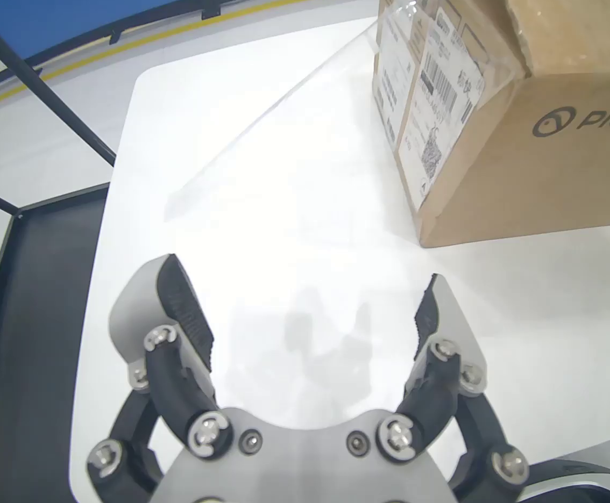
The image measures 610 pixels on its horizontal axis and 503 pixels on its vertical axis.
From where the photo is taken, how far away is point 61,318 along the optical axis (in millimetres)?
461

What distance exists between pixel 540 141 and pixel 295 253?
0.644 ft

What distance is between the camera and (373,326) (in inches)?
8.70

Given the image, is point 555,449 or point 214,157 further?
point 214,157

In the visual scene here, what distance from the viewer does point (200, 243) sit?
0.281 metres

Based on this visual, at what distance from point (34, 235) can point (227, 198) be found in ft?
1.976

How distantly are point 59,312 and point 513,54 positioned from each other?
2.301 feet

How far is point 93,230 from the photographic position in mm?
543

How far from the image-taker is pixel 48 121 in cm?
138.1

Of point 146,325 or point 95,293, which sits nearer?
point 146,325

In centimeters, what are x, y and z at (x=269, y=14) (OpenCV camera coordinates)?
(-23.7, -154.8, 165.6)

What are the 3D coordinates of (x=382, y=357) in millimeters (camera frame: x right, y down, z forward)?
(65, 89, 210)

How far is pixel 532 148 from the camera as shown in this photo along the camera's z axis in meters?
0.137

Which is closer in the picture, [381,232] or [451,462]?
[451,462]

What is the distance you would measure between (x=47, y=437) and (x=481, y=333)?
0.636 metres

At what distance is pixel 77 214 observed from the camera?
0.571 m

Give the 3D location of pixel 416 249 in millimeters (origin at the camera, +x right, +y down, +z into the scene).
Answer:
(106, -2, 244)

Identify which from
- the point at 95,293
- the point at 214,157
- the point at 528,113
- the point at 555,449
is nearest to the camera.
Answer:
the point at 528,113

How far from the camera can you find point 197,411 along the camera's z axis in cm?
6.5

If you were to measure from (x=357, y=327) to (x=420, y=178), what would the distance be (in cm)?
13.9

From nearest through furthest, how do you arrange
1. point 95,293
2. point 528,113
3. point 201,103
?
1. point 528,113
2. point 95,293
3. point 201,103

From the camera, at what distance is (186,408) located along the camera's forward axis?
0.212ft

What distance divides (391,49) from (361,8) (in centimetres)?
186.5
